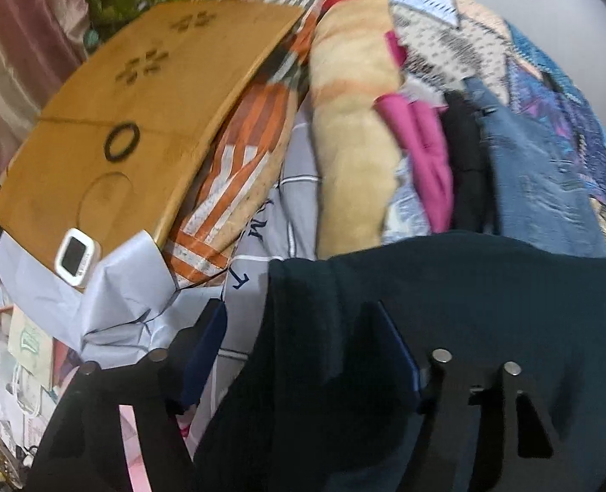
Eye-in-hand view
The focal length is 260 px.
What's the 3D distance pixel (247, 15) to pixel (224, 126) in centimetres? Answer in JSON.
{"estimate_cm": 23.8}

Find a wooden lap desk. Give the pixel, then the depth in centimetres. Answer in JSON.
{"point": [128, 112], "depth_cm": 20.4}

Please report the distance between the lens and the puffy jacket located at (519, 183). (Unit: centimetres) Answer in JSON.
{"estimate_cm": null}

